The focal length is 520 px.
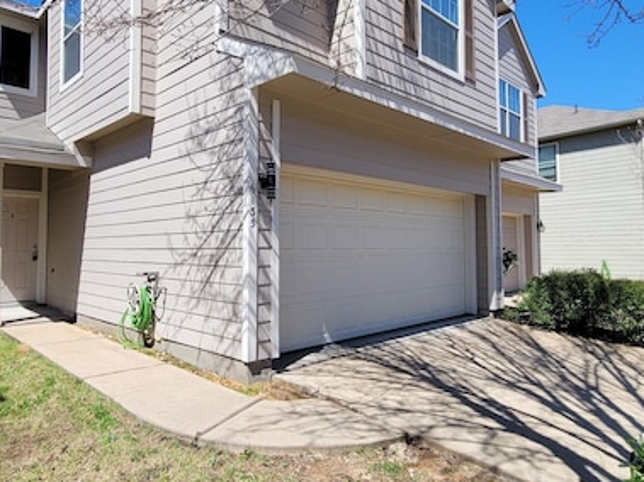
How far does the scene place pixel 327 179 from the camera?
6.90 metres

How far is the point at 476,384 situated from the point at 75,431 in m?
4.08

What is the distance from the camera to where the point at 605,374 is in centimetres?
694

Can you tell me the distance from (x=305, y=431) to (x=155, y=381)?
6.61 ft

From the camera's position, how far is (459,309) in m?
10.00

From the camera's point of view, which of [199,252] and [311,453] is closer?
[311,453]

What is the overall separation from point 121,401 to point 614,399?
16.3ft

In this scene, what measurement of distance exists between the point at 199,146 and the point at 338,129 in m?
1.82

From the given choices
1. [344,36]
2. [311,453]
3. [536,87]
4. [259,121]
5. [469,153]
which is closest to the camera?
[311,453]

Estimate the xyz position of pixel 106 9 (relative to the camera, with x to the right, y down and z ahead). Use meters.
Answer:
(-3.16, -3.39, 7.08)

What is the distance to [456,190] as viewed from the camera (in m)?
9.27

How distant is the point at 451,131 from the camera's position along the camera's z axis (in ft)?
25.7

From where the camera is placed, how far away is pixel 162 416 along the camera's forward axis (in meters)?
4.55

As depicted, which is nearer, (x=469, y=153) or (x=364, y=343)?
(x=364, y=343)

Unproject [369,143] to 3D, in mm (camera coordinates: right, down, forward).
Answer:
(646, -1378, 7184)

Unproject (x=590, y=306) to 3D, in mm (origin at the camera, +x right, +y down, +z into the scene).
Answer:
(4370, 1010, 9102)

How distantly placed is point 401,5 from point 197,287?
4986 millimetres

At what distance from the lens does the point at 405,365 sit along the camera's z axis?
6.58m

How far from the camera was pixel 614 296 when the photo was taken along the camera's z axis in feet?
28.8

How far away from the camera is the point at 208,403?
496 centimetres

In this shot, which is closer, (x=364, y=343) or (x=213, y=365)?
(x=213, y=365)

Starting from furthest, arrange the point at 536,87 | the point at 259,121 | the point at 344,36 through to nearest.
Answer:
the point at 536,87 > the point at 344,36 > the point at 259,121

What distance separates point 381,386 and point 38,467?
3250 mm
